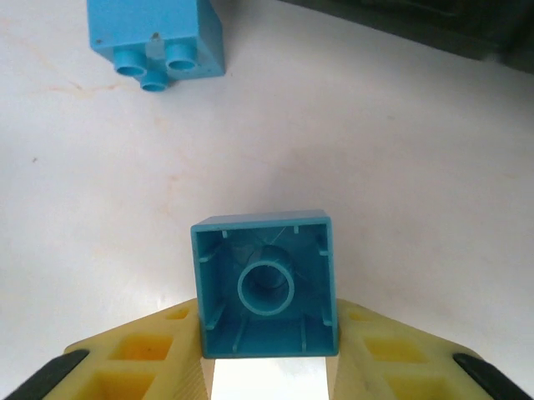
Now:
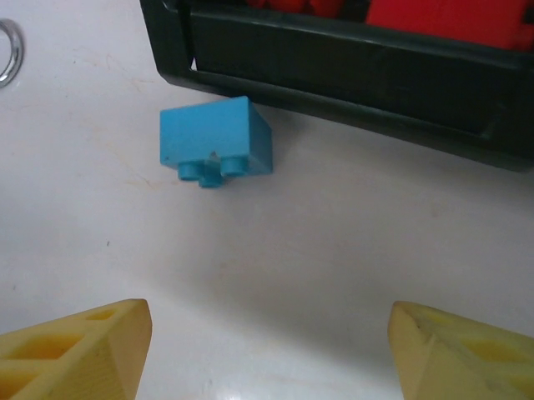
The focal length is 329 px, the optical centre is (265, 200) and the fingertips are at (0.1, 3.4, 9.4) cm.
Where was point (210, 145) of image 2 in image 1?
[151, 25]
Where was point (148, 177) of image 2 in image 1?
[80, 83]
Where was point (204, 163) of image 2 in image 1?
[145, 52]
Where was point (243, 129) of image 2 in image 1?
[190, 6]
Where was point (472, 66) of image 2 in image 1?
out of view
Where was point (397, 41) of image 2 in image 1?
out of view
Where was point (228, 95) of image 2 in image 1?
out of view
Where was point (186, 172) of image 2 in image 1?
[124, 62]
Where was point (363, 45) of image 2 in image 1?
out of view
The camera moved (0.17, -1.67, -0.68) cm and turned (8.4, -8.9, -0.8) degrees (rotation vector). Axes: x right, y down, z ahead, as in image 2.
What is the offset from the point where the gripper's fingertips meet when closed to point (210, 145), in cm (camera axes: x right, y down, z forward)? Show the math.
Match in image 1: (151, 25)
Lens distortion: small
With the camera's turn undone = (151, 25) rotated by (-8.4, 8.9, 0.8) degrees = (213, 87)
Shift in y = 87 - 145 = -58 px
Pixels from centre = 87 - 200 = -113 px
Depth = (focal length * move down - pixels from centre * move ahead) / shift = (329 * (-1.67) - (-113) * (-0.68)) / (-58) = (-549.43 - 76.84) / (-58) = -626.27 / (-58) = 10.8 cm
Right of the camera = (x - centre x) * depth / focal length = (210 - 265) * 10.8 / 329 = -1.8 cm
Down from the camera = (y - centre y) * depth / focal length = (145 - 200) * 10.8 / 329 = -1.8 cm
From the fingertips = (right, down, depth) - fingertips = (-1.8, -1.8, 10.8) - (0.1, 3.4, 9.4) = (-1.9, -5.2, 1.4) cm
Would the fingertips close on that exact spot? no
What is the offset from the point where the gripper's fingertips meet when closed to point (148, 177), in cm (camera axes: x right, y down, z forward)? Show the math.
Match in image 1: (80, 83)
Lens distortion: small
With the camera's turn undone = (80, 83) rotated by (-8.4, 8.9, 0.8) degrees = (149, 139)
Shift in y = 139 - 177 = -38 px
Pixels from centre = 139 - 200 = -61 px
Depth = (focal length * move down - pixels from centre * move ahead) / shift = (329 * (-1.67) - (-61) * (-0.68)) / (-38) = (-549.43 - 41.48) / (-38) = -590.91 / (-38) = 15.6 cm
Right of the camera = (x - centre x) * depth / focal length = (148 - 265) * 15.6 / 329 = -5.5 cm
Down from the camera = (y - centre y) * depth / focal length = (177 - 200) * 15.6 / 329 = -1.1 cm
From the fingertips = (right, down, depth) - fingertips = (-5.5, -1.1, 15.6) - (0.1, 3.4, 9.4) = (-5.6, -4.5, 6.2) cm
Would the fingertips close on that exact spot? no
